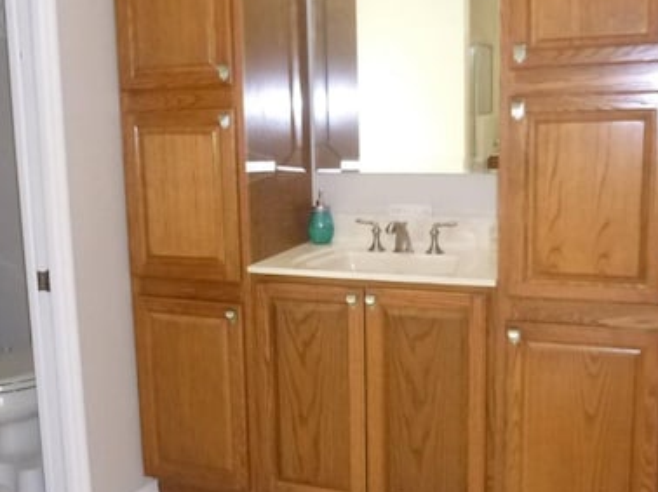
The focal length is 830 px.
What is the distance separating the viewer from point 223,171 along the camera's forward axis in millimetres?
2587

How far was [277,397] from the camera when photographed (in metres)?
2.66

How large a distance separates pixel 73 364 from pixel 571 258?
148cm

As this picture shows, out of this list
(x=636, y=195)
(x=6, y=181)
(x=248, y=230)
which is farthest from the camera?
(x=6, y=181)

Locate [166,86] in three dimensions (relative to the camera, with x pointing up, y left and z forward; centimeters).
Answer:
(51, 52, 261)

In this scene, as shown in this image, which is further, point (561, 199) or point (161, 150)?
point (161, 150)

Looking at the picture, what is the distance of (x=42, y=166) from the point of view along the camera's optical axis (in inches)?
94.3

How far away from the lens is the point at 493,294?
2.37m

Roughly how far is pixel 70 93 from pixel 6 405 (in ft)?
4.01

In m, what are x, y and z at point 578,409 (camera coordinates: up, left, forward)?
(-0.44, -0.67, 2.31)

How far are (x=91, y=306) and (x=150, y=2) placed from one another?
0.98 m

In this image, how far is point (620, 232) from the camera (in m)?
2.21

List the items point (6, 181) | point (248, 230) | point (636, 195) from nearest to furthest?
point (636, 195), point (248, 230), point (6, 181)

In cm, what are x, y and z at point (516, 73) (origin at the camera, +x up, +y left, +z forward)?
(45, -49, 225)

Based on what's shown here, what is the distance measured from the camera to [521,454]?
2.39 metres

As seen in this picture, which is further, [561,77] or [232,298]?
[232,298]

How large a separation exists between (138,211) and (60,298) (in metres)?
0.41

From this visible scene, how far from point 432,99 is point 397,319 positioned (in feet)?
2.72

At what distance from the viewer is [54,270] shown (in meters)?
2.44

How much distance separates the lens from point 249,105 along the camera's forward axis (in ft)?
8.50

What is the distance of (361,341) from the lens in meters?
2.51

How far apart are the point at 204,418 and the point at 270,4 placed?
1.39m

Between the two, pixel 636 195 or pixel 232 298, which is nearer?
pixel 636 195
